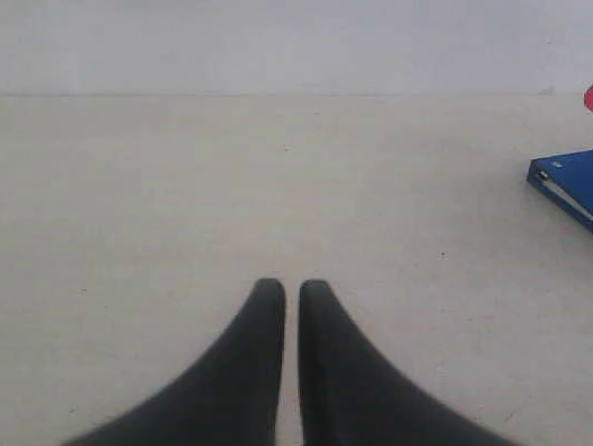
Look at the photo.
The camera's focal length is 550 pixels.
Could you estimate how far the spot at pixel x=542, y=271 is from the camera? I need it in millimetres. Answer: 421 millimetres
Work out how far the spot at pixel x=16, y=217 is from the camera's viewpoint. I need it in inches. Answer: 18.3 inches
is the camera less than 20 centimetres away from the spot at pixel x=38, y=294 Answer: No
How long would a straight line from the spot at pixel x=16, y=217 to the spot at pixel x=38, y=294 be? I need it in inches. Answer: 4.2 inches
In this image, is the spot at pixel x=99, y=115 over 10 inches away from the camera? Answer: Yes
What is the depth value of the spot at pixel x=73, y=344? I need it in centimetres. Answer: 35.5 centimetres
